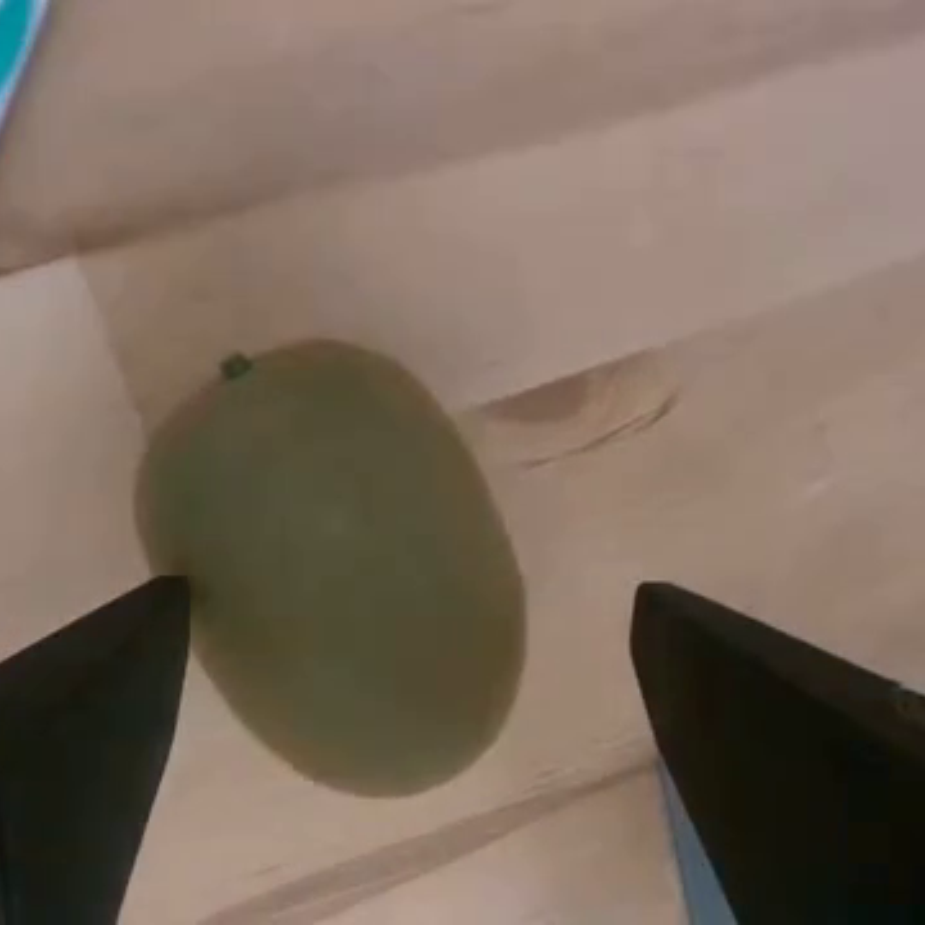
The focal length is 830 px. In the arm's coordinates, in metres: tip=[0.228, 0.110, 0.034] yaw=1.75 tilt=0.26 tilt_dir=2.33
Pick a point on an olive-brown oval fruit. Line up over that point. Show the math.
Olive-brown oval fruit: pixel (317, 512)
Where the gripper would land: (389, 560)
Error right in the image ≈ -0.010 m
Error up in the image ≈ 0.007 m
Image right, in the arm's axes = (cos(yaw), sin(yaw)) = (cos(1.75), sin(1.75)) = (-0.178, 0.984)
Image up, in the arm's axes = (-sin(yaw), cos(yaw)) = (-0.984, -0.178)
Move = error right × image right + error up × image up = -0.010 × (-0.178, 0.984) + 0.007 × (-0.984, -0.178) = (-0.005, -0.011) m
Target = tip + move = (0.228, 0.110) + (-0.005, -0.011) = (0.223, 0.099) m
Distance to move = √((-0.005)² + (-0.011)²) = 0.012 m
Lined up to begin with (within 0.02 m)? 0.012 < 0.02, so yes
